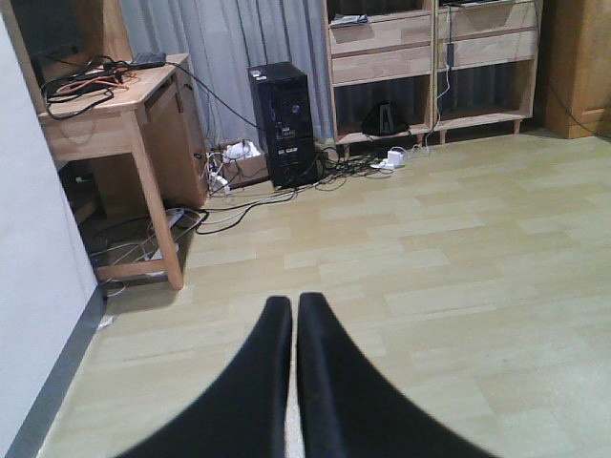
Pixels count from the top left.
Looking at the wooden desk at pixel (105, 105) and the black computer tower at pixel (284, 123), the camera sits closer to the wooden desk.
Judging by eye, the shelf at pixel (419, 62) is 2.64 meters from the camera.
The white wall at pixel (37, 287) lies at roughly 1.33 meters from the camera.
In terms of distance to the camera, between the point at (472, 234) and the point at (260, 161) the larger belongs to the point at (260, 161).
Relative to the camera, the point at (553, 229) sits at a depth of 1.88 meters.
